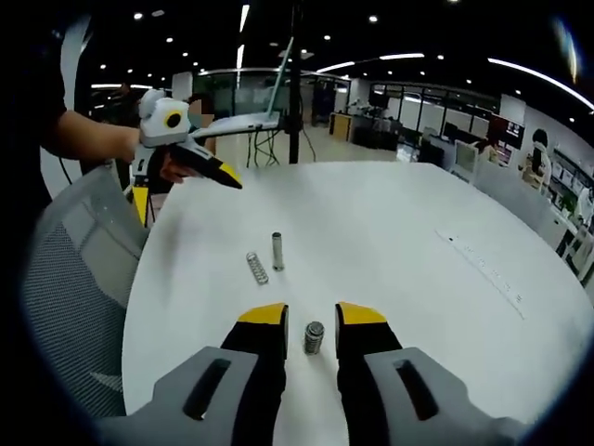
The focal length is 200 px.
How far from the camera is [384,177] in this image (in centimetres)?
63.0

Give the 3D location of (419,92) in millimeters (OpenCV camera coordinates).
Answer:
(3345, -3700, 4159)

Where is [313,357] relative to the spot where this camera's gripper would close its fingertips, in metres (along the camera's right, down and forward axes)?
(0.004, 0.078, 0.038)

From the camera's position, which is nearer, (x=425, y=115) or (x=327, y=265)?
(x=327, y=265)

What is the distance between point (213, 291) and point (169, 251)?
12.6cm

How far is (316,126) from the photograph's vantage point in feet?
18.475

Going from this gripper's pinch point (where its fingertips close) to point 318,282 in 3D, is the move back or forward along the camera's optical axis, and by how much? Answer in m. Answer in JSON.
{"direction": "forward", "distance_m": 0.125}

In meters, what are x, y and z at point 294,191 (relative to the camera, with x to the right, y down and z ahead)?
(-0.025, -0.066, 0.481)

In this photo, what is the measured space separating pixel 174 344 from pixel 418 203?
0.593m

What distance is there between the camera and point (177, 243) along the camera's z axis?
289 mm

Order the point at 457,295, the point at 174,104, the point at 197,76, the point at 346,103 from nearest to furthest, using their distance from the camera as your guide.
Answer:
the point at 174,104 < the point at 457,295 < the point at 197,76 < the point at 346,103

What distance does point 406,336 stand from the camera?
0.582ft

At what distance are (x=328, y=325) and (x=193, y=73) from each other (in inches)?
261.01

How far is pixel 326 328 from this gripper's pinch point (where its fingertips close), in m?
0.093

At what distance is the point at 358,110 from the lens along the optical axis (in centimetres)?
484.6

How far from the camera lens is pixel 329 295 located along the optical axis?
0.234 meters

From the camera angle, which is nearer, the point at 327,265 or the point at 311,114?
the point at 327,265

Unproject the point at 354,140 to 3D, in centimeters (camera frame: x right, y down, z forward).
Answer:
(129.6, -205.6, 479.6)

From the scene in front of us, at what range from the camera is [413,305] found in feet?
0.709

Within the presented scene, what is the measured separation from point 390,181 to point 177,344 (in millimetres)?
672

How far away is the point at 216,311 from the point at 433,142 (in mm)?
5208

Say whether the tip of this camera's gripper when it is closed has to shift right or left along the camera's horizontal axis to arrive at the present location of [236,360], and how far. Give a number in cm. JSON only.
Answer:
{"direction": "left", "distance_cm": 2.9}

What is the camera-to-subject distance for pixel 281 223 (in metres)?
0.362

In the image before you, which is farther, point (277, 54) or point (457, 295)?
point (277, 54)

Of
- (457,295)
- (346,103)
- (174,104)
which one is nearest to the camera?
(174,104)

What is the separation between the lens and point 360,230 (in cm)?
35.7

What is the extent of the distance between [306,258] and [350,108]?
606.7 cm
